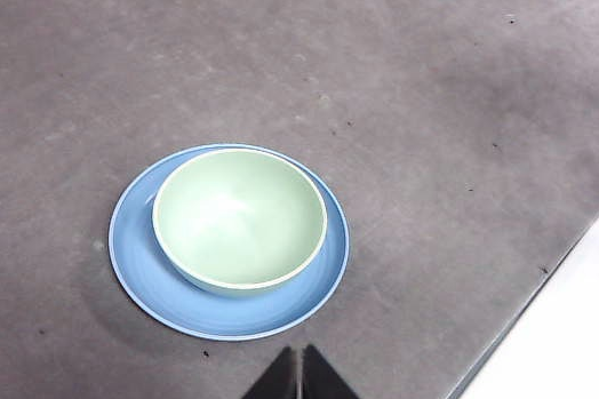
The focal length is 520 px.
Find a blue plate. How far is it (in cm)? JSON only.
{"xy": [201, 313], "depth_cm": 41.7}
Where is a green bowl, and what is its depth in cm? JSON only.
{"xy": [239, 216], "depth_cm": 47.8}
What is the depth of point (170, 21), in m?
0.630
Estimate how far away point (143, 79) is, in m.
0.567
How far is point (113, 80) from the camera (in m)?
0.560
